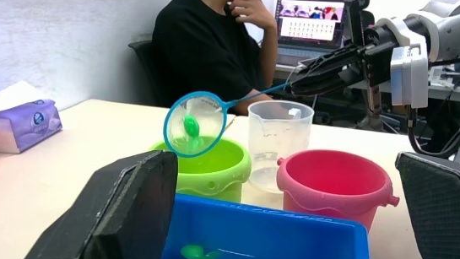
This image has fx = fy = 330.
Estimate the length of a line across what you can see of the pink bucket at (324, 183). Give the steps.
True size ≈ 11.7 cm
Endpoints: (277, 172), (398, 201)
Size in the image = √((398 - 277)² + (201 - 172)²) = 124 px
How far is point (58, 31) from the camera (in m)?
0.716
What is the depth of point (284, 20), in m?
1.506
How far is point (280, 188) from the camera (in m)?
0.325
